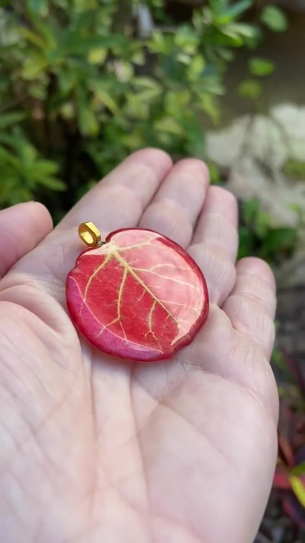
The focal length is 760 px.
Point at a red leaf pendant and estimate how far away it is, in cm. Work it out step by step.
Location: (135, 294)
Edges: (77, 260), (197, 329)
Apparent size = √((197 - 77)² + (329 - 260)²) = 138 px
True size ≈ 3.8 cm
Distance from the camera = focal length · true size / apparent size = 760 · 3.8 / 138 = 20.9 cm
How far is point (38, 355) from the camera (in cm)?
19.0
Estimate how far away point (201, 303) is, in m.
0.209
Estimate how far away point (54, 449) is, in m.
0.182
